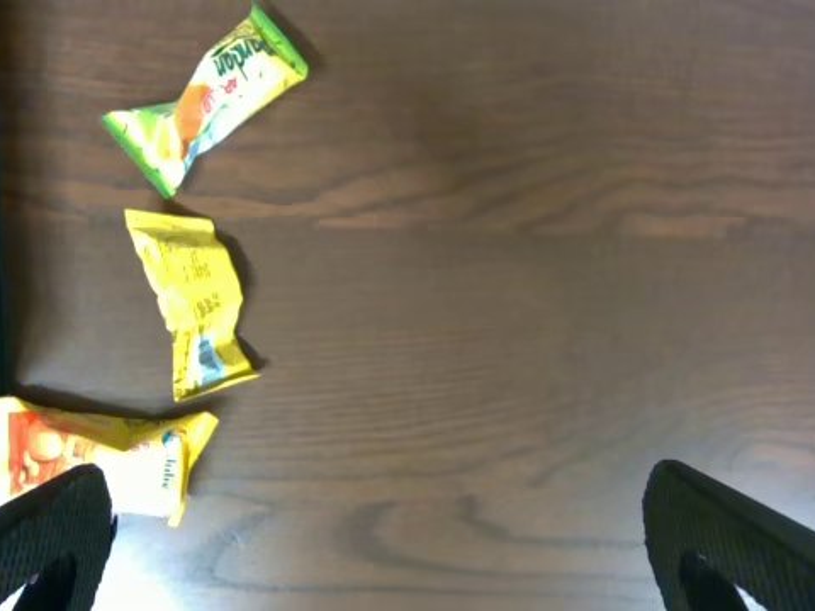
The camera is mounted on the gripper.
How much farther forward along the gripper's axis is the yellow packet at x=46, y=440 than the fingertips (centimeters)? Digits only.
15.5
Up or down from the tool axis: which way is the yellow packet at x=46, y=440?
down
